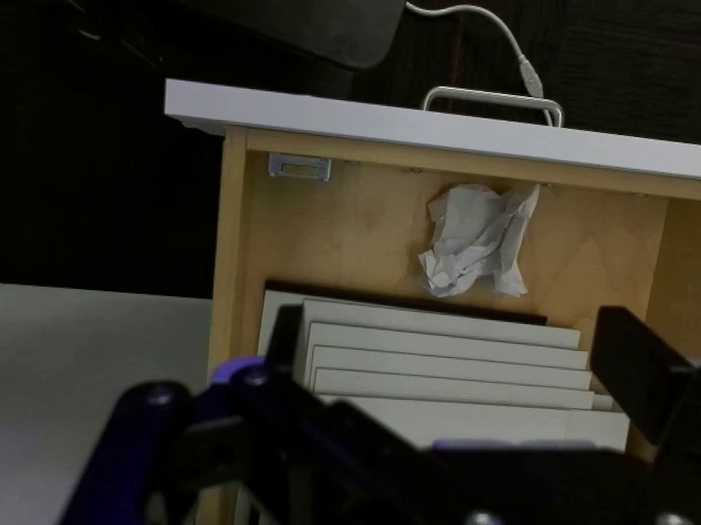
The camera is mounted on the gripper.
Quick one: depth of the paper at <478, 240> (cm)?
Approximately 40.0 cm
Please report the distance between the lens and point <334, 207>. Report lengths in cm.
Approximately 40.7 cm
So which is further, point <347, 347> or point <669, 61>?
Point <669, 61>
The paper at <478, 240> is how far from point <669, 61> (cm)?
Approximately 101.1 cm
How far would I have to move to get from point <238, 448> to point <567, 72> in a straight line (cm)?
Approximately 118.3 cm
